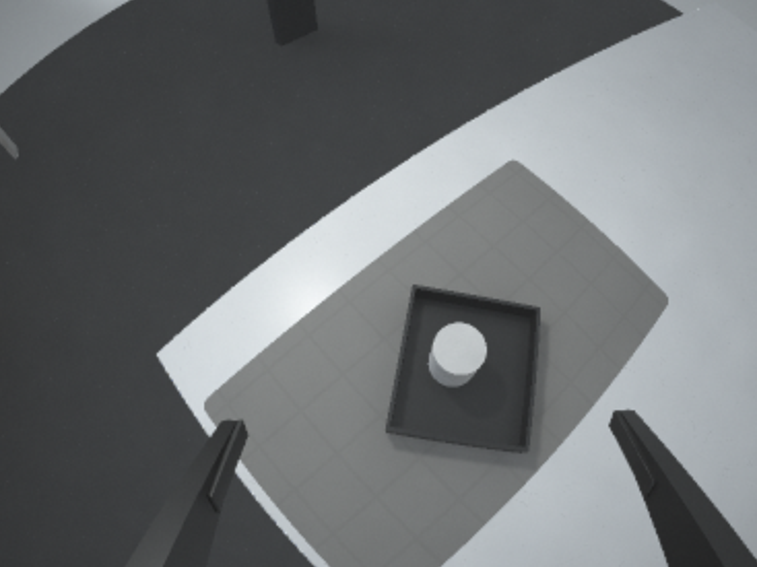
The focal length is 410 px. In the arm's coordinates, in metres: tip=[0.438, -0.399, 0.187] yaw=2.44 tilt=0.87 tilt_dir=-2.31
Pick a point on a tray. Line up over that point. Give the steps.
Tray: at (479, 398)
Where the gripper would land, going straight down: (405, 460)
Gap right in the image ≈ 0.071 m
Gap up in the image ≈ 0.054 m
Image right, in the arm's axes = (cos(yaw), sin(yaw)) = (cos(2.44), sin(2.44)) = (-0.764, 0.645)
Image up, in the arm's axes = (-sin(yaw), cos(yaw)) = (-0.645, -0.764)
Move = gap right · image right + gap up · image up = 0.071 · (-0.764, 0.645) + 0.054 · (-0.645, -0.764) = (-0.089, 0.005) m
New position = tip + move = (0.438, -0.399) + (-0.089, 0.005) = (0.349, -0.394) m
Distance to move = √((-0.089)² + 0.005²) = 0.089 m
Lined up before the move (within 0.02 m)? 0.089 ≥ 0.02, so no
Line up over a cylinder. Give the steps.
Cylinder: at (456, 353)
Where the gripper would land, going straight down: (405, 460)
Gap right in the image ≈ 0.043 m
Gap up in the image ≈ 0.085 m
Image right, in the arm's axes = (cos(yaw), sin(yaw)) = (cos(2.44), sin(2.44)) = (-0.764, 0.645)
Image up, in the arm's axes = (-sin(yaw), cos(yaw)) = (-0.645, -0.764)
Move = gap right · image right + gap up · image up = 0.043 · (-0.764, 0.645) + 0.085 · (-0.645, -0.764) = (-0.088, -0.037) m
New position = tip + move = (0.438, -0.399) + (-0.088, -0.037) = (0.350, -0.436) m
Distance to move = √((-0.088)² + (-0.037)²) = 0.095 m
Lined up before the move (within 0.02 m)? 0.095 ≥ 0.02, so no
